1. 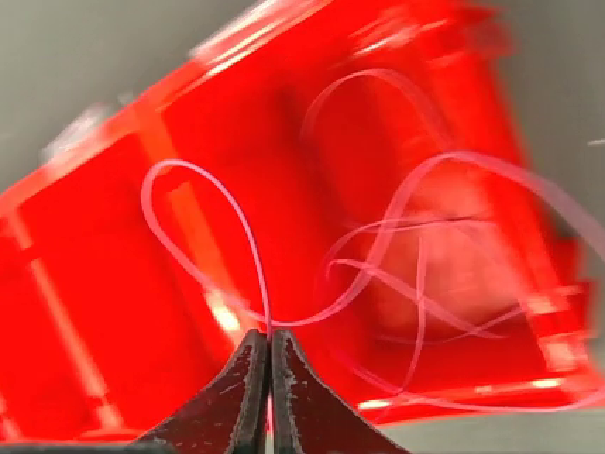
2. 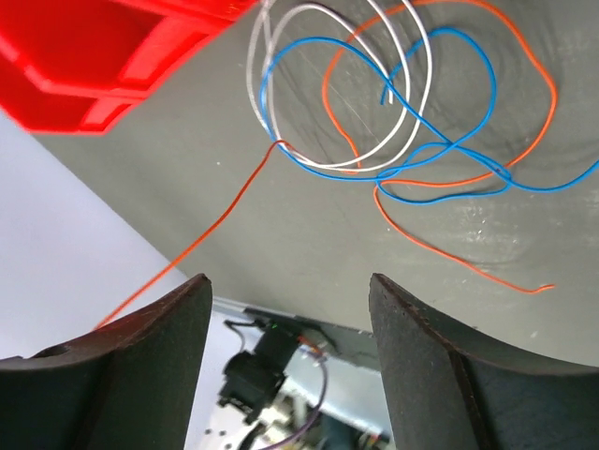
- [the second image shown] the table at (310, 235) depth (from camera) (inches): 14.3
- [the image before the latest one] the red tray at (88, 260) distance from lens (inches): 11.9
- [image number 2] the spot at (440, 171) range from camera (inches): 8.7
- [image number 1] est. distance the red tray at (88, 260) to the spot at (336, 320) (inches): 5.6
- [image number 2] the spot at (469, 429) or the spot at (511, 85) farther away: spot at (511, 85)
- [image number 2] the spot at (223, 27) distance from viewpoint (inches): 7.2
